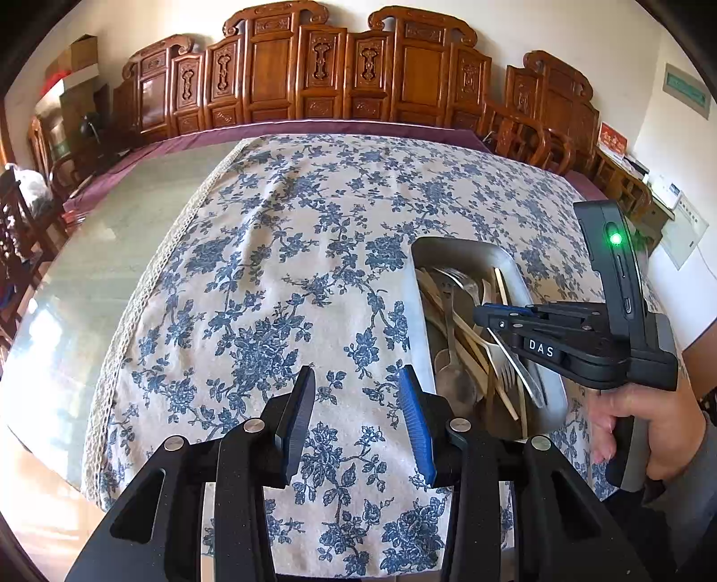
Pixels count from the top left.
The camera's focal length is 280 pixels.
farther from camera (the tablecloth at <269, 268> vs the spot at pixel <352, 401>): The tablecloth at <269, 268>.
true distance the spot at pixel <425, 170> to the tablecloth at <269, 268>: 38.2 centimeters.
Euclidean distance the spot at pixel <352, 401> to the spot at pixel <455, 133>: 127.8 centimeters.
farthest of the spot at pixel <428, 530> and the spot at pixel <202, 176>: The spot at pixel <202, 176>.
